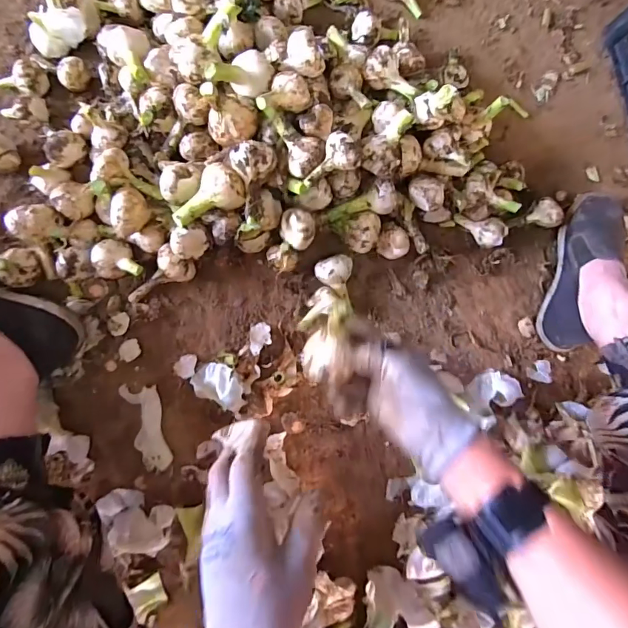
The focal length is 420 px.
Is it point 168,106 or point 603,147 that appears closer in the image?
point 168,106

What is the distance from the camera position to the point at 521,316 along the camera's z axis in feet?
2.225

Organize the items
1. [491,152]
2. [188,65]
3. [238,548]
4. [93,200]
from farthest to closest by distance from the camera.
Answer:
[491,152]
[93,200]
[188,65]
[238,548]

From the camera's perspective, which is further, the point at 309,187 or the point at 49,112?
the point at 49,112

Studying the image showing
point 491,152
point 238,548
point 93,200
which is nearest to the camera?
point 238,548

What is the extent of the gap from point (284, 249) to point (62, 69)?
396 mm

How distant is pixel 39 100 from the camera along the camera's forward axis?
0.558 m

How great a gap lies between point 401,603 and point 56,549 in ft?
1.389

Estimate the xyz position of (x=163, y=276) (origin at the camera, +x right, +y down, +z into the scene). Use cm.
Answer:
(-20.8, -5.4, 57.4)

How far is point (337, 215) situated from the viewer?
590 mm

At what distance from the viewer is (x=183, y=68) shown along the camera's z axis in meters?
0.509

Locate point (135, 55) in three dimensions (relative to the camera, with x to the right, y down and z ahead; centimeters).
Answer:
(-23.5, -34.1, 52.9)

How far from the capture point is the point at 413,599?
584 millimetres

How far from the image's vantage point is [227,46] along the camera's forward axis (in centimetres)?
55.0

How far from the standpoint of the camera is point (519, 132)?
688 mm

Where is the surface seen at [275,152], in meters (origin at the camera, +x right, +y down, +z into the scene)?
(-0.050, -0.208, 0.529)

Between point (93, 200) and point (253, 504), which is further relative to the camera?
point (93, 200)

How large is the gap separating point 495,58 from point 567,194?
25.6 centimetres

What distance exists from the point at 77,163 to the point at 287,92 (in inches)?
12.54

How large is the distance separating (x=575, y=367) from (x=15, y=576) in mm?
741

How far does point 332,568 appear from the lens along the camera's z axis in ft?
1.964

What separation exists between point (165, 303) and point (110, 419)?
17.0 centimetres

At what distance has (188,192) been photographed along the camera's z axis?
0.531m
